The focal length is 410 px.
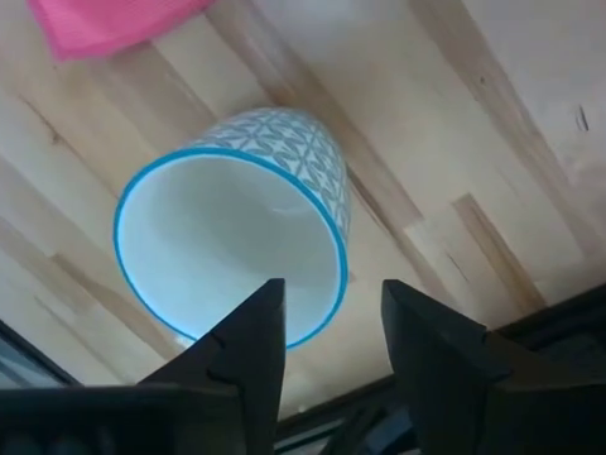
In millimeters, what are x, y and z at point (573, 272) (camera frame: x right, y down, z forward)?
(158, 26, 238)

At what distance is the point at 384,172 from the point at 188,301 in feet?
0.412

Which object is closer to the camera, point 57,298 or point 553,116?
point 553,116

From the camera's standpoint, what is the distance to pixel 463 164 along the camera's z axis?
0.219 m

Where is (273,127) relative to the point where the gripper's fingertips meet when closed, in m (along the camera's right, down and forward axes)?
(-0.023, -0.057, 0.050)

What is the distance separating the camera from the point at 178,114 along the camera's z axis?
0.233 m

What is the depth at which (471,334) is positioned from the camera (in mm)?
76

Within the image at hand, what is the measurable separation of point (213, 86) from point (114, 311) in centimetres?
19.6

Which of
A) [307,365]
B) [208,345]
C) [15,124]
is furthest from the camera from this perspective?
[307,365]

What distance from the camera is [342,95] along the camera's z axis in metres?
0.213

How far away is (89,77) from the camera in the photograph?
9.12 inches

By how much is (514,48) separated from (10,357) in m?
0.451

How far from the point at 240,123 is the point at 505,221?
159 mm

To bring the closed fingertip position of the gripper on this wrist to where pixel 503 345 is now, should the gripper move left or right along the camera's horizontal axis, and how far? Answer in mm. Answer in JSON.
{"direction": "right", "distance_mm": 24}

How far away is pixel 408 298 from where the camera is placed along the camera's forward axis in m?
0.094

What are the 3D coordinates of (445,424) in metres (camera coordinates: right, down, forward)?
(0.026, 0.035, 0.074)

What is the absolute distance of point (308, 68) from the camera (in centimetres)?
20.9

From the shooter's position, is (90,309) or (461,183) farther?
(90,309)

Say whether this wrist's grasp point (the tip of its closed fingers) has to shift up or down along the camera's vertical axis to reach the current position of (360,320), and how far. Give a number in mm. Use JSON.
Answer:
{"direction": "down", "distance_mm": 45}

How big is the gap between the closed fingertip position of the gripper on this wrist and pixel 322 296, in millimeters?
47

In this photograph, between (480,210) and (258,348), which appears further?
(480,210)

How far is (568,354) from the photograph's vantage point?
216 mm

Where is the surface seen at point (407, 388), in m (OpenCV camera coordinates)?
(0.023, 0.035, 0.090)

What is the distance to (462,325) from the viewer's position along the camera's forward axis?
80 mm

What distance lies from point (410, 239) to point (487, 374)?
18.8 centimetres

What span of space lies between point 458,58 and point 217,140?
0.130 m

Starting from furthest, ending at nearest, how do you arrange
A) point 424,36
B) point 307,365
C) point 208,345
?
point 307,365, point 424,36, point 208,345
